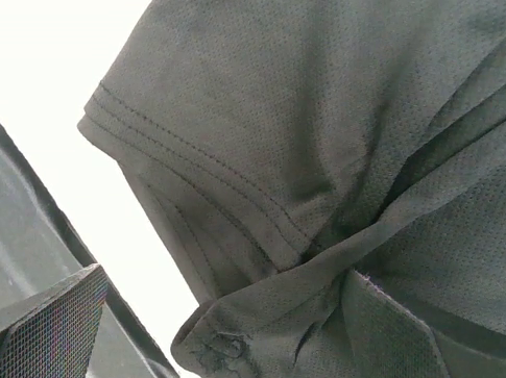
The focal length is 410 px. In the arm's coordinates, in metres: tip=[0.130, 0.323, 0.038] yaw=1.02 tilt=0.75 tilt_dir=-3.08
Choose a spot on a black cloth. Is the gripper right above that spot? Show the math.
Black cloth: at (312, 127)
Where the gripper would land: (249, 254)
Offset right in the picture ≈ 0.023 m
Offset up in the picture ≈ 0.052 m
Picture right, in the arm's axes = (cos(yaw), sin(yaw)) = (cos(1.02), sin(1.02)) = (0.523, 0.852)
Picture up, in the arm's axes = (-sin(yaw), cos(yaw)) = (-0.852, 0.523)
Move = offset right · picture right + offset up · picture up = 0.023 · (0.523, 0.852) + 0.052 · (-0.852, 0.523) = (-0.032, 0.047) m
Goal = tip + move = (0.130, 0.323) + (-0.032, 0.047) = (0.098, 0.370) m
Length of the move = √((-0.032)² + 0.047²) = 0.057 m
Lined up (within 0.02 m)? 0.057 ≥ 0.02, so no
